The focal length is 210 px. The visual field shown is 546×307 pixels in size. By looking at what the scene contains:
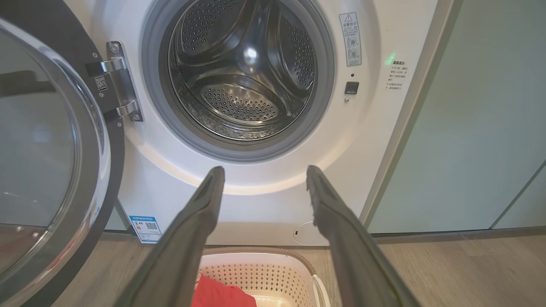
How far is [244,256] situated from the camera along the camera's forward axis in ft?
1.539

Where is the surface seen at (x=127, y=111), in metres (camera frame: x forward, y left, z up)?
(0.376, 0.262, 0.064)

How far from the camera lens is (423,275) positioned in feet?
1.901

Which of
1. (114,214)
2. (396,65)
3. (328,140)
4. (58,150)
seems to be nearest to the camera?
(58,150)

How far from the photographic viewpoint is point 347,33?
333 millimetres

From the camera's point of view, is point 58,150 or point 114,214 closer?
point 58,150

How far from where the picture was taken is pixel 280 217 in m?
0.540

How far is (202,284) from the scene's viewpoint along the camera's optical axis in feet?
1.436

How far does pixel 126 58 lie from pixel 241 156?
271 mm

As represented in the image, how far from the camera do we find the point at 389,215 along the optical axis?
554mm

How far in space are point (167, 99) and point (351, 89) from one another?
34.1 cm

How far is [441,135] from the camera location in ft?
1.404

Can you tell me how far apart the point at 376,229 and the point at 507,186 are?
0.361 metres

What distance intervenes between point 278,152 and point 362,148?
175mm

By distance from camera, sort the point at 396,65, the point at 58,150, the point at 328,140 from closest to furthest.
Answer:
the point at 58,150, the point at 396,65, the point at 328,140

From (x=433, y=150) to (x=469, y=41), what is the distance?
216 mm

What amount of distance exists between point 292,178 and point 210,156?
0.191m

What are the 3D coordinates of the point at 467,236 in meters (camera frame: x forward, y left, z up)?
(0.700, -0.679, -0.311)

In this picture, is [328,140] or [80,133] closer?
[80,133]

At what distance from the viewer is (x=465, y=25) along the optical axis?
32.0 cm

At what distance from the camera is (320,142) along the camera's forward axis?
44.1 cm

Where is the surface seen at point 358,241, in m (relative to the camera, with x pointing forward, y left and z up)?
(0.067, -0.027, -0.030)

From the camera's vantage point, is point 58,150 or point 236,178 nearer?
point 58,150
